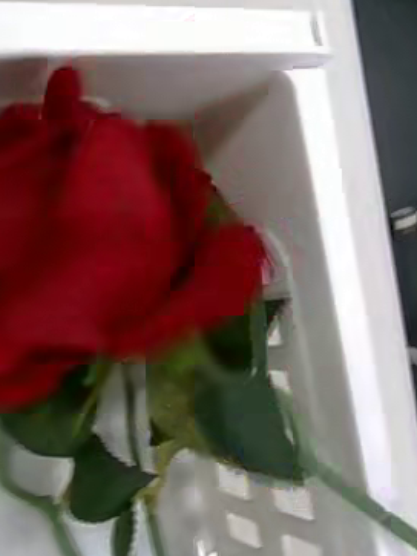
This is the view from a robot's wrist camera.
<question>How far from the camera would you say pixel column 17, row 336 is? Report lengths in cm. Leave out the unit.</question>
<answer>13.9</answer>
<question>Looking at this photo, what's the depth of pixel column 172, row 95? Report lengths in cm. Leave out the unit.</question>
<answer>20.8</answer>
<question>What distance separates pixel column 193, row 46 from the camera? Report lengths in cm. Leave out the unit.</question>
<answer>17.9</answer>
